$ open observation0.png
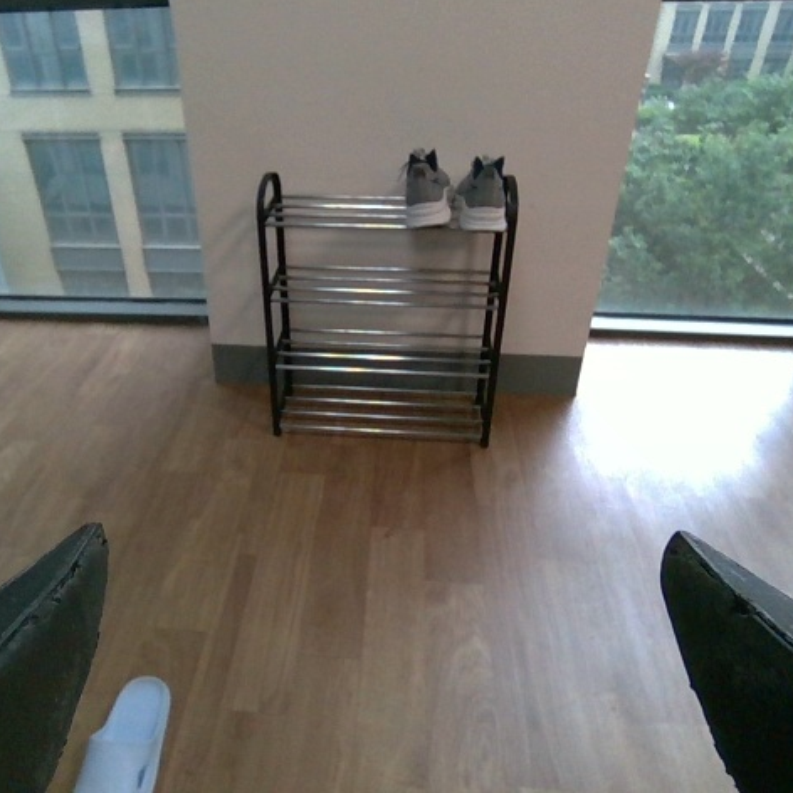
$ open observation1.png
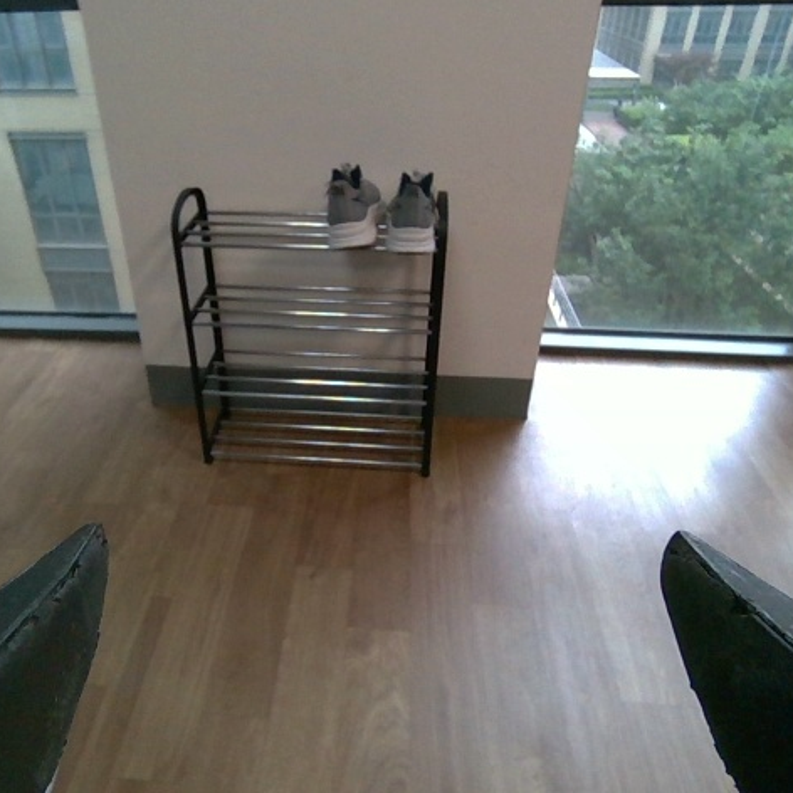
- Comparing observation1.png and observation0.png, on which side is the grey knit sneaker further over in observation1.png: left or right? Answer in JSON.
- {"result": "left"}
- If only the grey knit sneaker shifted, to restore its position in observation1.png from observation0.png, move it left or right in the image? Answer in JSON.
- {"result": "left"}
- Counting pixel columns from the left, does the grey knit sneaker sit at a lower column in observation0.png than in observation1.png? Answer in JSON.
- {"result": "no"}
